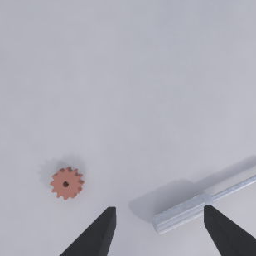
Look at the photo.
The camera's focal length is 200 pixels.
I need the approach-axis distance from the fingertips to the gear at (64,185).
=> That'd be 98 mm.
How far is the screwdriver at (197,204) beyond where the jaws currently end, along the gripper axis?
=> The screwdriver at (197,204): 89 mm.
does the gripper's pointing line pass within 23 mm of the screwdriver at (197,204)
=> Nope
State the lateral offset of the gear at (64,185) with respect to the gripper tips.
=> 106 mm to the left, approximately.
